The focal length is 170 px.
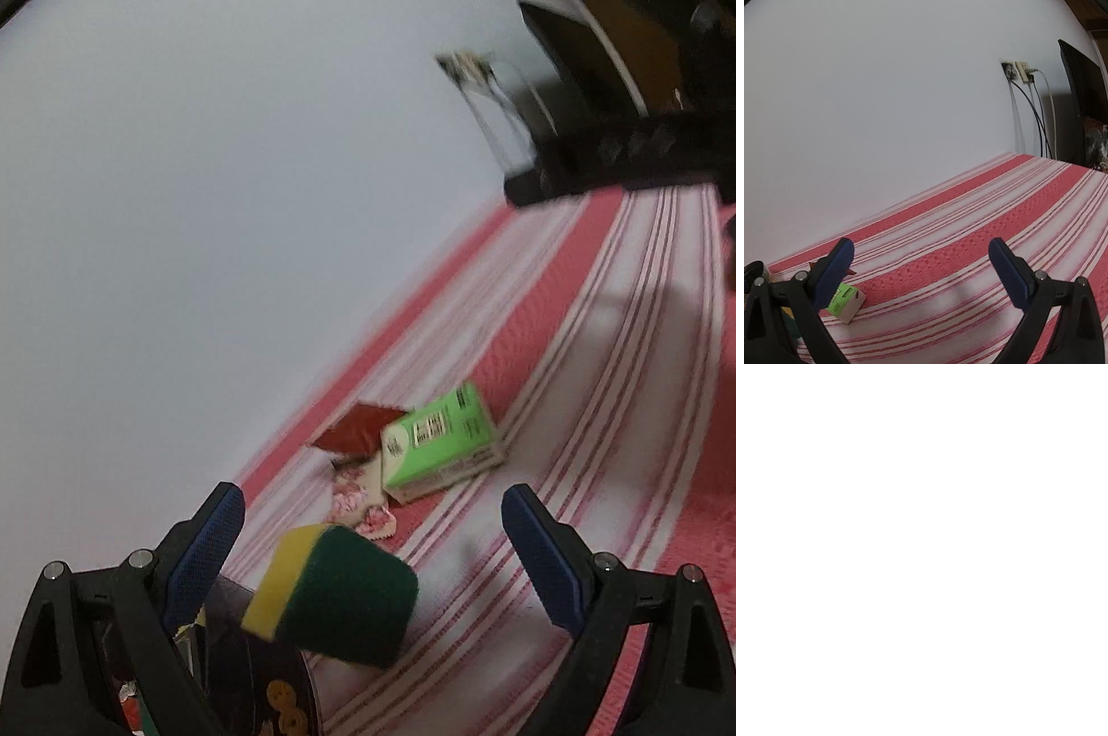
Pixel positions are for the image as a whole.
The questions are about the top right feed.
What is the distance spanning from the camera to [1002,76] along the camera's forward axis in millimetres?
523

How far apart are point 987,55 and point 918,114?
382 millimetres

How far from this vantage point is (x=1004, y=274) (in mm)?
81

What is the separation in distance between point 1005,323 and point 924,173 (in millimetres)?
436

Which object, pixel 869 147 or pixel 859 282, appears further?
pixel 869 147

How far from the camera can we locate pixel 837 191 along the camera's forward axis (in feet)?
1.399

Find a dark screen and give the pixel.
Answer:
(1078, 95)

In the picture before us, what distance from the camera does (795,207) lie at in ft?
1.271

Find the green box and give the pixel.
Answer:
(845, 299)

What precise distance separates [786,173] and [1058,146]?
47.75 inches

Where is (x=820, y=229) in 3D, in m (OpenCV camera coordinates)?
(-0.315, 0.137, 0.428)

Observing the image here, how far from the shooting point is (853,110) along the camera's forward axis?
398mm

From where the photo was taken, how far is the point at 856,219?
46.4 cm

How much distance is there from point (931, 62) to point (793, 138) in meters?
0.453

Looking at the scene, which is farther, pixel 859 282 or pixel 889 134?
pixel 889 134

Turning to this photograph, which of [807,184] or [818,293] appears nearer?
[818,293]

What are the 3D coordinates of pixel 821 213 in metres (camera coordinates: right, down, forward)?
(-0.300, 0.089, 0.422)

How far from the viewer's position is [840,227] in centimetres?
45.1

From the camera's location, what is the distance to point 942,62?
0.442 m
